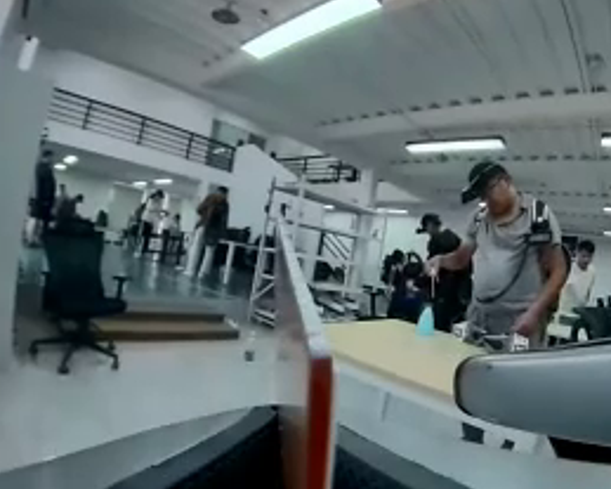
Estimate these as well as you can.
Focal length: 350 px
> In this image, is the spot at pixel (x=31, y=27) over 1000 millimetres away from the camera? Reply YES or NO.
YES
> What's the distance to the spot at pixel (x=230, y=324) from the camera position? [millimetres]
3786 millimetres
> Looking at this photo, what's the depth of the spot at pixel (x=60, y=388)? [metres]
1.746 metres
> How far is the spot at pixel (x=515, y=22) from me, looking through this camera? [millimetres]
2081 millimetres
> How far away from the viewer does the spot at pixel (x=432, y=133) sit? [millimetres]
4181 millimetres
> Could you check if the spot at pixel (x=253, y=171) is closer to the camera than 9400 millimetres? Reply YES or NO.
YES
